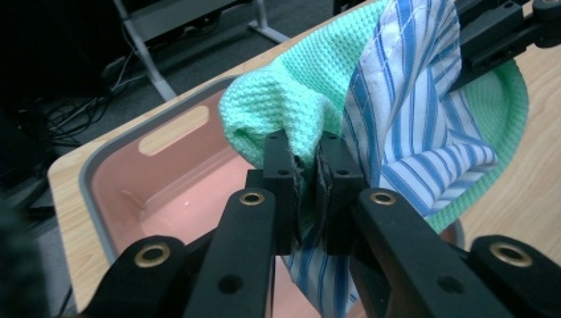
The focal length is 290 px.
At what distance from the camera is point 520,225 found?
0.26 m

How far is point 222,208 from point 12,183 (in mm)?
1360

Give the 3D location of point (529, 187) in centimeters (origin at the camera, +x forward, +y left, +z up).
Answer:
(28.3, -24.7, -2.8)

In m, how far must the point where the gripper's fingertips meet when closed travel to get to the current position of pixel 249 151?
0.03

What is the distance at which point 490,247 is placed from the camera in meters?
0.06

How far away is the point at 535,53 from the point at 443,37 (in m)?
0.46

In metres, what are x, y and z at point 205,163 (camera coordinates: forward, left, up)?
(0.348, 0.091, -0.005)

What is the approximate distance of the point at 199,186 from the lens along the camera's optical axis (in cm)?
33.0

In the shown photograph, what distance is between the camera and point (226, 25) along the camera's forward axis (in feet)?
6.66

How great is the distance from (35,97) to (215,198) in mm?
1866

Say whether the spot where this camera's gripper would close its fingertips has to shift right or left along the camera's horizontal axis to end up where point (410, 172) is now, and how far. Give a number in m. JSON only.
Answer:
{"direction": "right", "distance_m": 0.038}

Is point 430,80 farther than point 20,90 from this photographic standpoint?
No

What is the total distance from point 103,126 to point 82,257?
1450mm

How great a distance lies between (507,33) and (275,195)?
4.55 inches

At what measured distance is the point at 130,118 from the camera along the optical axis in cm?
153.0

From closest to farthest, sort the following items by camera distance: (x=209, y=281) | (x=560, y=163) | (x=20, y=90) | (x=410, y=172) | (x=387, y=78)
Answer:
1. (x=209, y=281)
2. (x=387, y=78)
3. (x=410, y=172)
4. (x=560, y=163)
5. (x=20, y=90)

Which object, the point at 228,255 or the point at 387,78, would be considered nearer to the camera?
the point at 228,255

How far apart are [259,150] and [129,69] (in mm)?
1989

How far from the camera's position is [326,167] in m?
0.09

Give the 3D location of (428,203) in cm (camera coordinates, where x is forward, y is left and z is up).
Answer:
(10.3, -5.3, -1.6)

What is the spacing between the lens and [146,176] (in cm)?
30.8

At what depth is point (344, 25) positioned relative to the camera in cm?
11.1

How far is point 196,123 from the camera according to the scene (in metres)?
0.33

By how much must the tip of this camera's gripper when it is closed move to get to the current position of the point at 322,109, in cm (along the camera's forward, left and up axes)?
(-0.7, -0.5, 2.0)

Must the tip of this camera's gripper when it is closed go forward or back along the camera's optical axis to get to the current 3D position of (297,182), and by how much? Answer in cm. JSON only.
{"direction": "back", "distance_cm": 1.8}

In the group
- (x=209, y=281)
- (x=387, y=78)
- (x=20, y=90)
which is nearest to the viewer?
(x=209, y=281)
